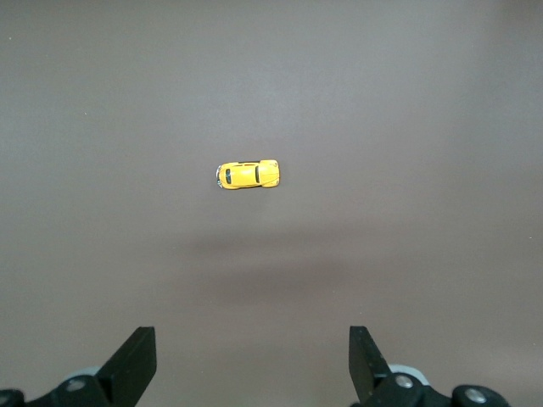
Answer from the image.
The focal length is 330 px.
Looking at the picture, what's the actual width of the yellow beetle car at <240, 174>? Something like 46 mm.
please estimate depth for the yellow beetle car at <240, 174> Depth: 566 mm.
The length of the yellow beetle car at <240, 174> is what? Around 110 mm, longest side.
